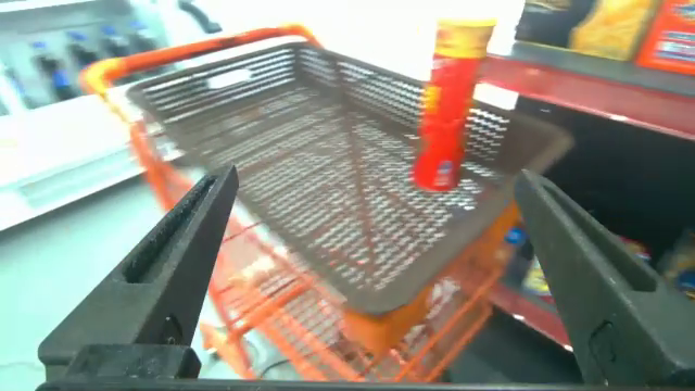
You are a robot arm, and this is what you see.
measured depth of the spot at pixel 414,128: 57.5 cm
